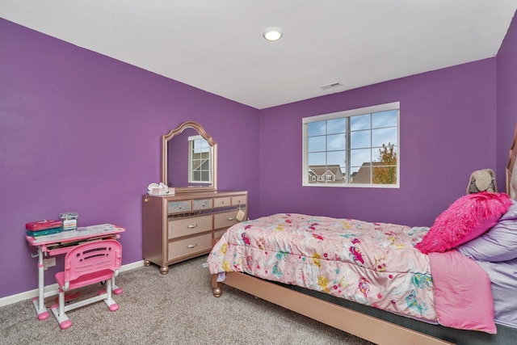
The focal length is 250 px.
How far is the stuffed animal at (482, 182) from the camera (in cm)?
228.9
